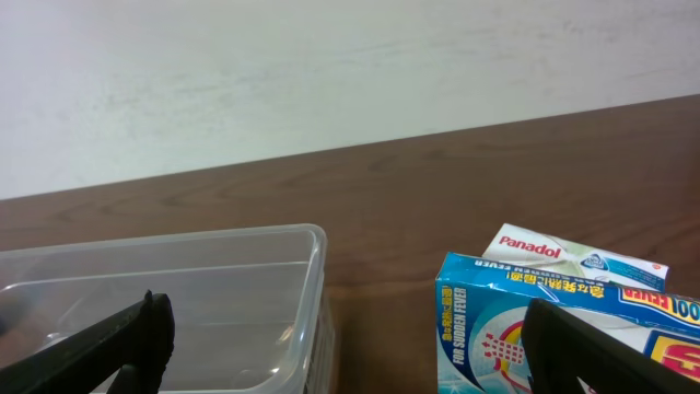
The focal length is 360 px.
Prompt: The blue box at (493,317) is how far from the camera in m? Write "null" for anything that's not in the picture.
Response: 0.186

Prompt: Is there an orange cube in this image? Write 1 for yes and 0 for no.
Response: 0

